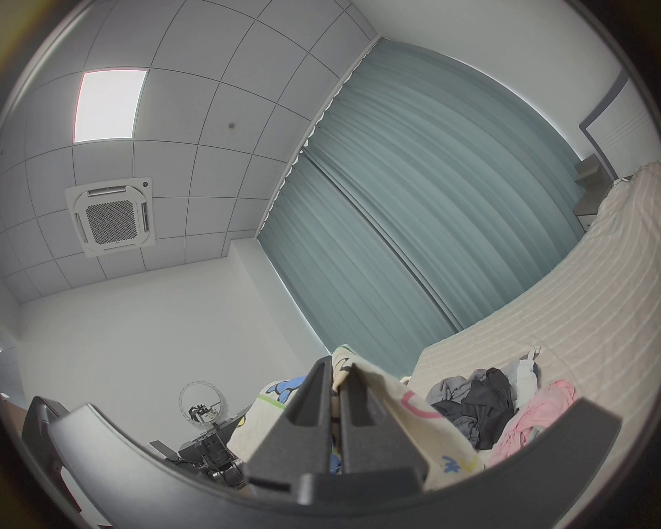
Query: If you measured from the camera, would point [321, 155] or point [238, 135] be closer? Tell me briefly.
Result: Looks like point [238, 135].
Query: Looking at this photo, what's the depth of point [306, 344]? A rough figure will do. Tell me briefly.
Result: Close to 7ft.
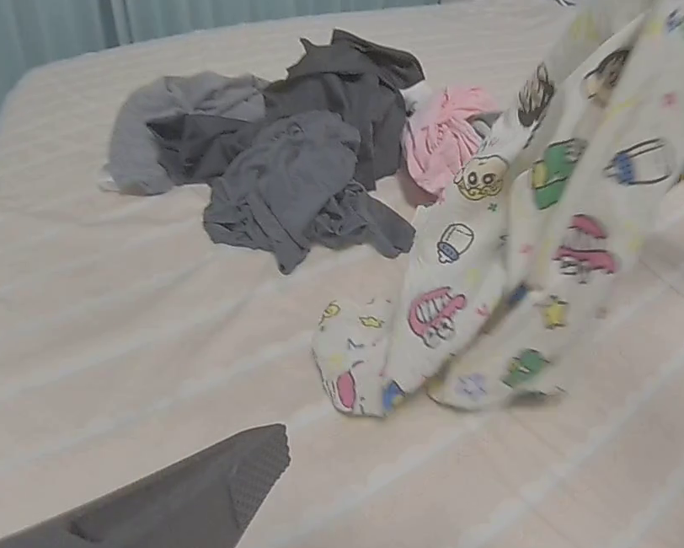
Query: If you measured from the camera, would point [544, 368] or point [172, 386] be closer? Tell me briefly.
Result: Looks like point [544, 368].
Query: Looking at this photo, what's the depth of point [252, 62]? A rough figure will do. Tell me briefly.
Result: Close to 3ft.
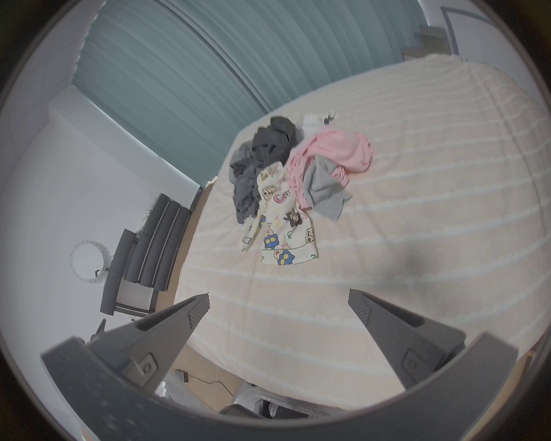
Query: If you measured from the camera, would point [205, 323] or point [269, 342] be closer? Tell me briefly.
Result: Looks like point [269, 342].
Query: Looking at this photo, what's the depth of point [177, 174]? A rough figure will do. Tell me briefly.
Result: Close to 6ft.
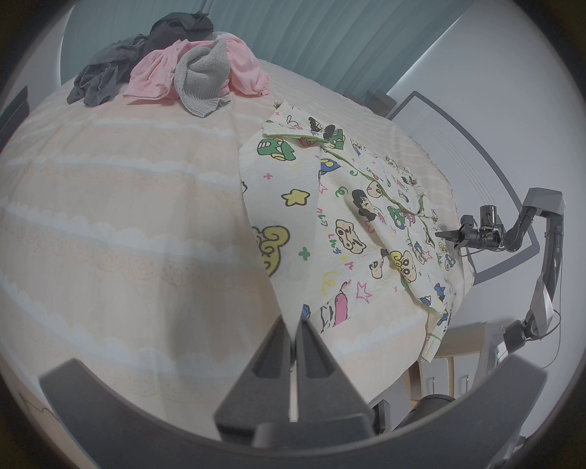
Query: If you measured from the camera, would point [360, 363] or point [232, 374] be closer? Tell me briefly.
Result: Looks like point [232, 374].
